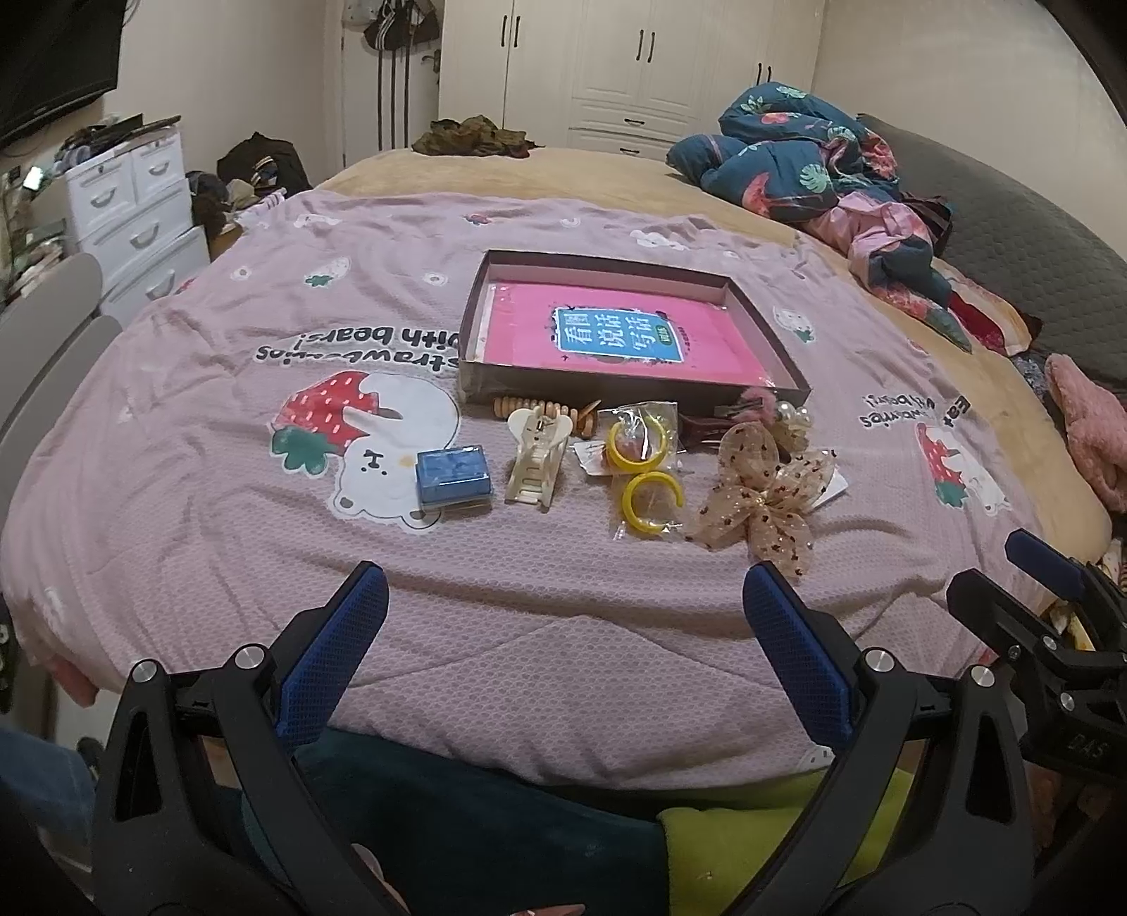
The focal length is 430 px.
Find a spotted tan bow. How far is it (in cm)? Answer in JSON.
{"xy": [761, 497], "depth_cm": 26.3}
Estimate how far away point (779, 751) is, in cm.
19.0
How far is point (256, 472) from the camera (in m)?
0.25
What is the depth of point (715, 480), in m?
0.30
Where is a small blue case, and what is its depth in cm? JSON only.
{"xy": [451, 475], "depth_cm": 24.8}
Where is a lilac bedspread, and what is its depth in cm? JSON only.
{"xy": [624, 669], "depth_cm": 20.6}
